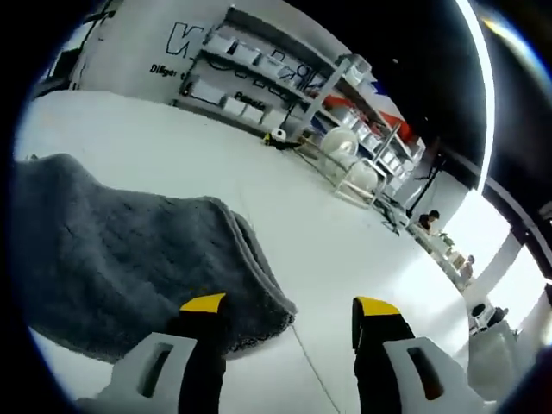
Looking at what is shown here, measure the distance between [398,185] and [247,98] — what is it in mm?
3687

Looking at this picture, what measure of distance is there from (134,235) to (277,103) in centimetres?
263.3

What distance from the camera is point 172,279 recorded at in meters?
0.113

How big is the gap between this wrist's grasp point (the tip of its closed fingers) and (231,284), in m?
0.055

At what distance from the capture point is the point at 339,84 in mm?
2022

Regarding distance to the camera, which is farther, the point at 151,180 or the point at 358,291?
the point at 358,291

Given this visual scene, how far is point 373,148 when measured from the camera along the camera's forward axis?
2.656 meters

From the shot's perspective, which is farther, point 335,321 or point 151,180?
point 151,180

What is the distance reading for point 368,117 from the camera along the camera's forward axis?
2.771m

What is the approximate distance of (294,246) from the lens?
254 millimetres

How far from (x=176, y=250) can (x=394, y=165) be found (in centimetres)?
380.2

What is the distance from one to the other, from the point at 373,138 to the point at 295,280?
3006mm

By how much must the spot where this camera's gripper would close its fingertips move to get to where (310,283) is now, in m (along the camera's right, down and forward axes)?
(0.018, 0.026, 0.079)

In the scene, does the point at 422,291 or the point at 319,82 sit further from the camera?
the point at 319,82

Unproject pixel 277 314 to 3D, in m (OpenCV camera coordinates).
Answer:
(-0.007, 0.074, 0.123)

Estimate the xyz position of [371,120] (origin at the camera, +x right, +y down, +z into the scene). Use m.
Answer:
(1.586, -1.773, 2.804)

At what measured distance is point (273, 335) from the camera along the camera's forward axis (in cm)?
12.7

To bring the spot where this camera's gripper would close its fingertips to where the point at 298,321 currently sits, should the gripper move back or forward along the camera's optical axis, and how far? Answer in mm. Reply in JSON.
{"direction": "forward", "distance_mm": 25}

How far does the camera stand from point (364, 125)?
2.285 m

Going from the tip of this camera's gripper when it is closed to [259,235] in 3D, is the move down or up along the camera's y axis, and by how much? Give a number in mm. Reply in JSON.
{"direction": "up", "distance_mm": 30}

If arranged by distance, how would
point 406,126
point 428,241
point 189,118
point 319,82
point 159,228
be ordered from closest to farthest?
point 159,228 → point 189,118 → point 428,241 → point 319,82 → point 406,126

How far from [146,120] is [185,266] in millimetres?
472

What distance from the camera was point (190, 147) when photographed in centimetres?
33.5

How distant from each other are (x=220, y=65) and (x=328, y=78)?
59.61 inches

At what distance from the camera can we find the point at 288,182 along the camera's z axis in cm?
47.6

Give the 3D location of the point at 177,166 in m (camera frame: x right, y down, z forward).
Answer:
(-0.177, -0.079, 0.252)

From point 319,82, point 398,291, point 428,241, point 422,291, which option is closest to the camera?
point 398,291
